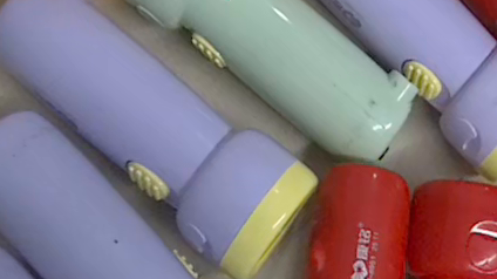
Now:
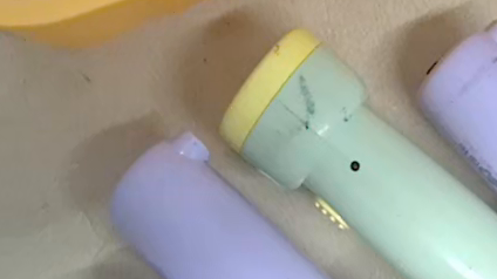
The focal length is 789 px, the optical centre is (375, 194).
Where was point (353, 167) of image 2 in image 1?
out of view
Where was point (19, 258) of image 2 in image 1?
out of view
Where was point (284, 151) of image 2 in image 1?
out of view
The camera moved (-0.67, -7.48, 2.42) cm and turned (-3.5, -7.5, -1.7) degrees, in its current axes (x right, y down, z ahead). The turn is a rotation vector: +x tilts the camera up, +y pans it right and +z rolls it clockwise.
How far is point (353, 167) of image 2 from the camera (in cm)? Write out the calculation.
Same point in image 1: out of view, so can't triangulate
Estimated depth ≈ 25.3 cm
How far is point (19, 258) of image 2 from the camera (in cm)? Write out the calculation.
Same point in image 1: out of view, so can't triangulate
Estimated depth ≈ 27.6 cm
